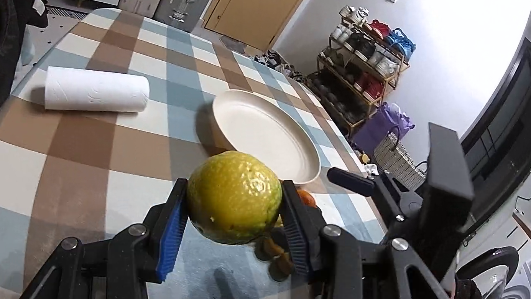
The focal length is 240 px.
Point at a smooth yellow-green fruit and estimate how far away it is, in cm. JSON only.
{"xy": [235, 194], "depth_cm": 9.8}
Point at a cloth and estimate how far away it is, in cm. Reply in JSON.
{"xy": [43, 178], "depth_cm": 15.2}
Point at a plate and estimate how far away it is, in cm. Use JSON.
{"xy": [258, 130], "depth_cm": 39.0}
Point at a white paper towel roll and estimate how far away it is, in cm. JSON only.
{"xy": [69, 88], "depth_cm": 19.8}
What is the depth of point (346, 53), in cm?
173.4
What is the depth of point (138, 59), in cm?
37.4
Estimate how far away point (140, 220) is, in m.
0.181
